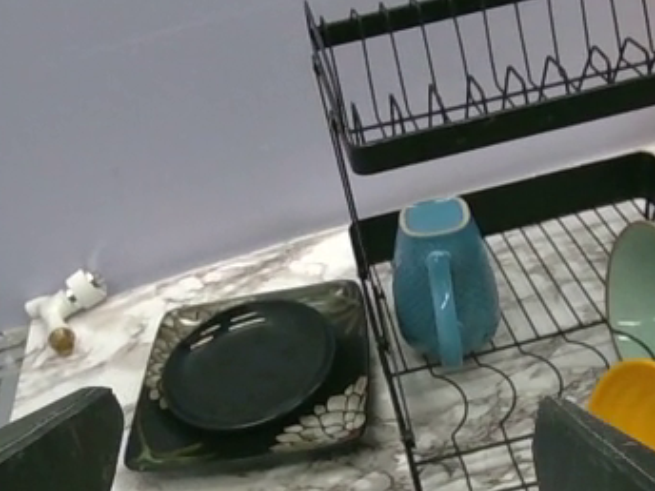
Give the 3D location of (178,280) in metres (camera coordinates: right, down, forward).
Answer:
(-0.158, 0.038, 0.791)

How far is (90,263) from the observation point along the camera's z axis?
31.06 inches

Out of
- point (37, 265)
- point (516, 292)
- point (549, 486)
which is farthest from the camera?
point (37, 265)

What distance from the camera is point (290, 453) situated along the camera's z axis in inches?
21.19

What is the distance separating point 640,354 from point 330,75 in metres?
0.301

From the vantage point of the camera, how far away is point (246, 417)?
0.579 meters

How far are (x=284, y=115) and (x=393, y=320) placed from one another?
0.776 ft

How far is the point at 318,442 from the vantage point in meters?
0.541

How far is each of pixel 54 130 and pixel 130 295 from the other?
7.18 inches

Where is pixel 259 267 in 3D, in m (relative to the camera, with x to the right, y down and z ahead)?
(-0.070, 0.024, 0.777)

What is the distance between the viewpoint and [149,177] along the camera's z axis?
752 millimetres

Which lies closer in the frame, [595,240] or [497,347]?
[497,347]

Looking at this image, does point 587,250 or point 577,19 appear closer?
point 587,250

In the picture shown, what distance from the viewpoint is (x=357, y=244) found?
25.75 inches

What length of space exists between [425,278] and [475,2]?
0.209 m

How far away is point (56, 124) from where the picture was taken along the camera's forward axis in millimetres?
708

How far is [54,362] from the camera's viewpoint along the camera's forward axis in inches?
28.36

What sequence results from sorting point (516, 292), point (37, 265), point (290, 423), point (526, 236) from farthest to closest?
point (37, 265) > point (526, 236) > point (516, 292) > point (290, 423)

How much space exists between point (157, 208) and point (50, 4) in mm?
211

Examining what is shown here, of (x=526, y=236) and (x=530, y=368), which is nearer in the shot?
(x=530, y=368)

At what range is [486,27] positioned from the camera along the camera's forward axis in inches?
28.15

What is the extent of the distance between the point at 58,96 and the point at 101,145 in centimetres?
5.9

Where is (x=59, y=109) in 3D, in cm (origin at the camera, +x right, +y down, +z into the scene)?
(-24.5, -12.3, 70.2)
